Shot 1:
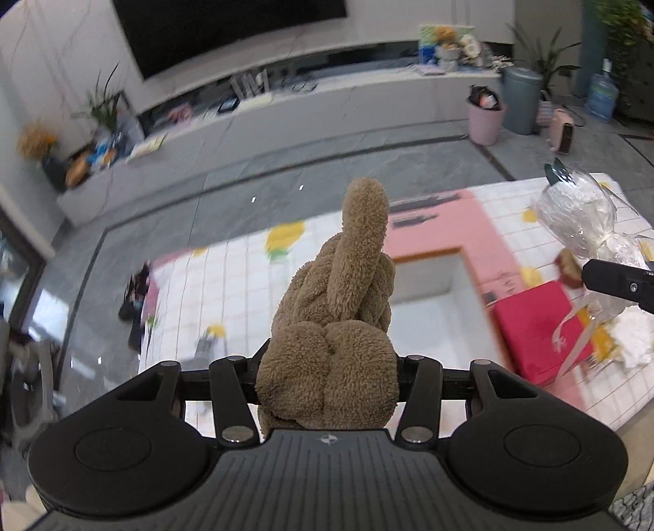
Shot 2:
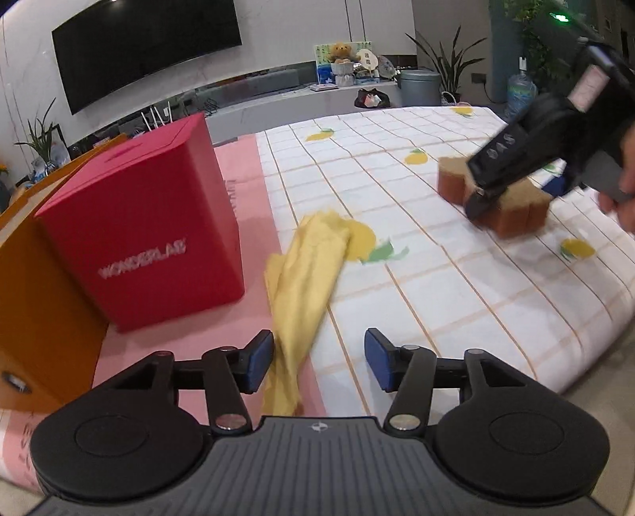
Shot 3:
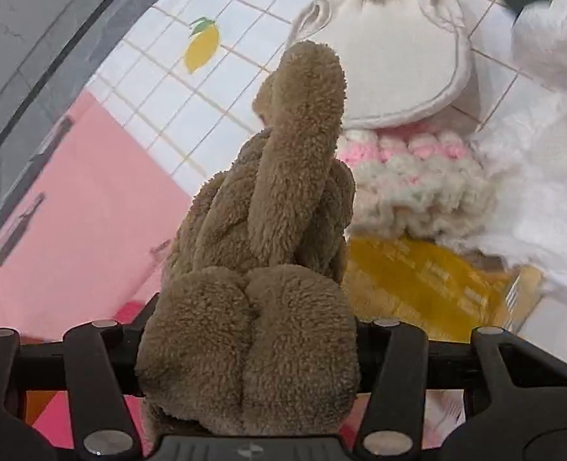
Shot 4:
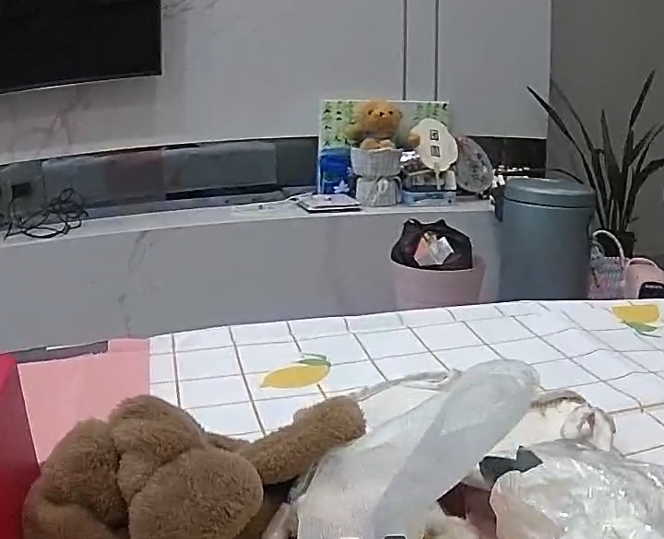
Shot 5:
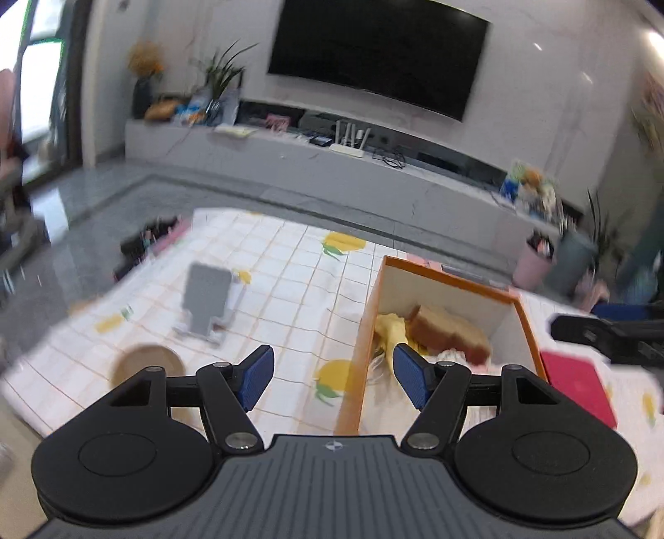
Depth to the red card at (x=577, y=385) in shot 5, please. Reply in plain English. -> About 28 centimetres.
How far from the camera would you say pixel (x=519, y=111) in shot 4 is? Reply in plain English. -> Roughly 206 centimetres.
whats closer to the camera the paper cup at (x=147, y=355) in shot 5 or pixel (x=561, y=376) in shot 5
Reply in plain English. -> the paper cup at (x=147, y=355) in shot 5
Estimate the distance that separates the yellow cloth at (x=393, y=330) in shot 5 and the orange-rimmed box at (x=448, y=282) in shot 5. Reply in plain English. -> That's roughly 10 centimetres.
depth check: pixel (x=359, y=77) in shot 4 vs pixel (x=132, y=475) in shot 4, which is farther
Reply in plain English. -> pixel (x=359, y=77) in shot 4
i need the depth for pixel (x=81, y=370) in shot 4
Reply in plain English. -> About 51 centimetres from the camera.
